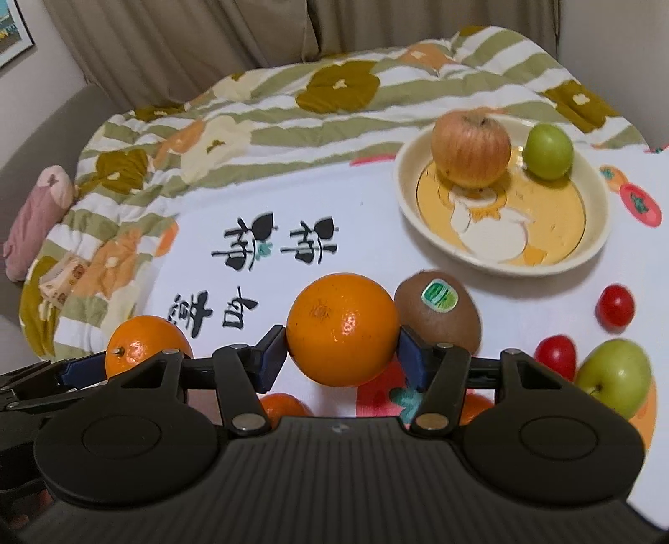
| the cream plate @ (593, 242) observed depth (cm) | 17.3 |
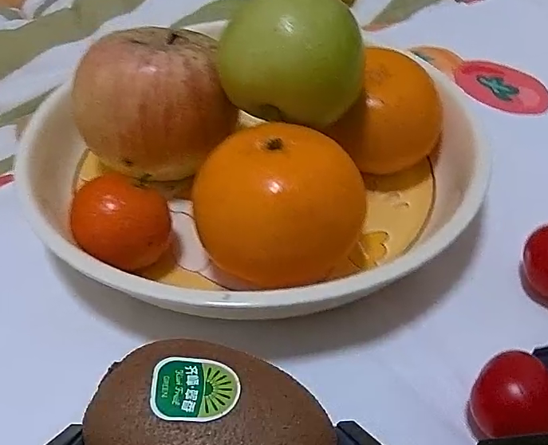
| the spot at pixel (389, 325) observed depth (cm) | 21.6 |
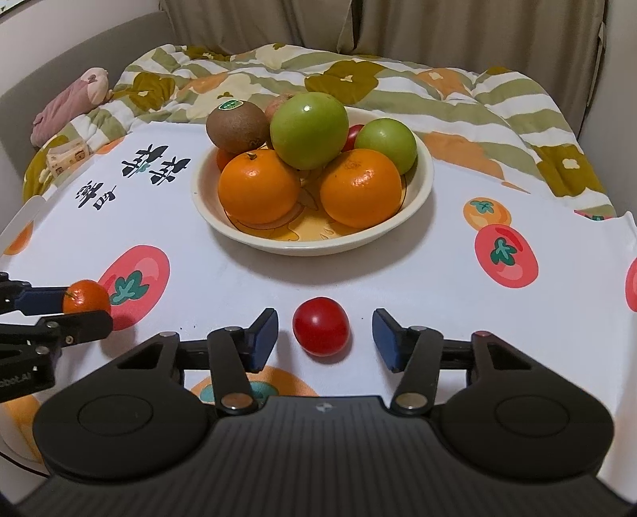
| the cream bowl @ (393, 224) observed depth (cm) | 18.2 |
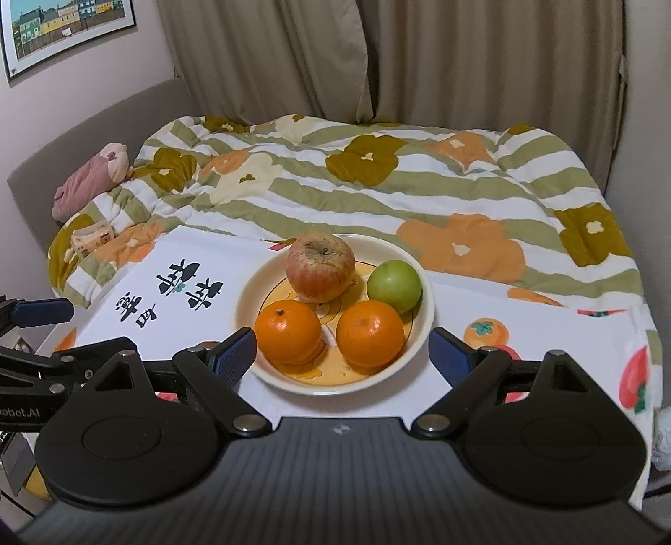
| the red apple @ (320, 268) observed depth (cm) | 29.4 |
